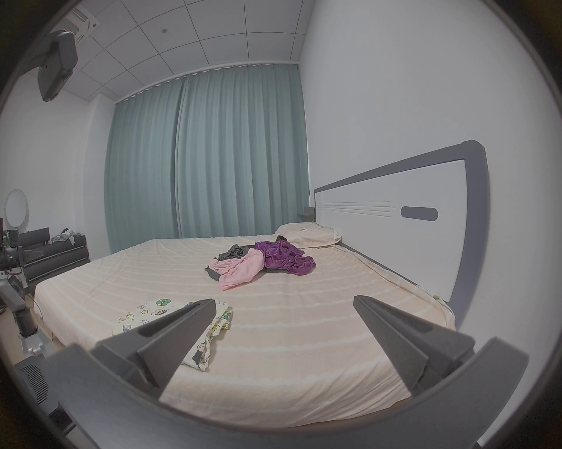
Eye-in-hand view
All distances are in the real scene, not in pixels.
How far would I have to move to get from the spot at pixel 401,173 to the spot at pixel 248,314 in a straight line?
approximately 70.0 centimeters
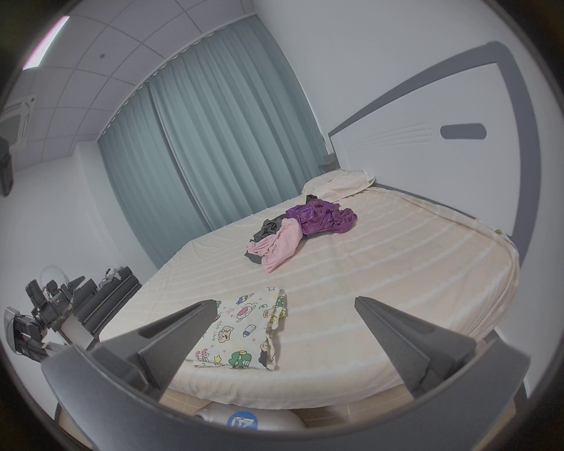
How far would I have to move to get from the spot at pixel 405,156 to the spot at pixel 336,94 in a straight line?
approximately 70.3 centimeters
